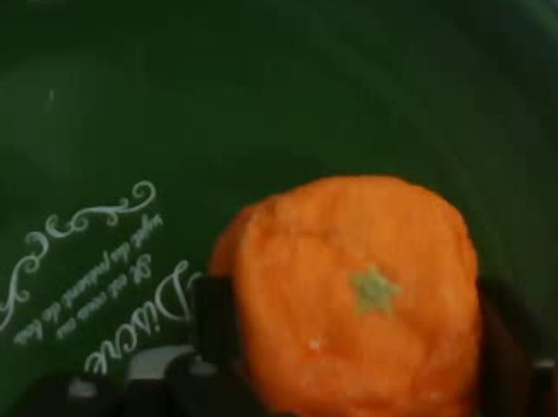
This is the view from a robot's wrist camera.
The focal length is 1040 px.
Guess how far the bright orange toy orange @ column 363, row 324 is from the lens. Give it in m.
0.168

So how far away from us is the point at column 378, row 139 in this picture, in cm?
25.2

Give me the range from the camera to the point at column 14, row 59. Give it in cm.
25.1

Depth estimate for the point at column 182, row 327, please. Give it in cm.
23.4

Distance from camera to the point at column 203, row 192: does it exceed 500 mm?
Nope

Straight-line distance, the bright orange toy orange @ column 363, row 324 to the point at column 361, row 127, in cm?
9.3

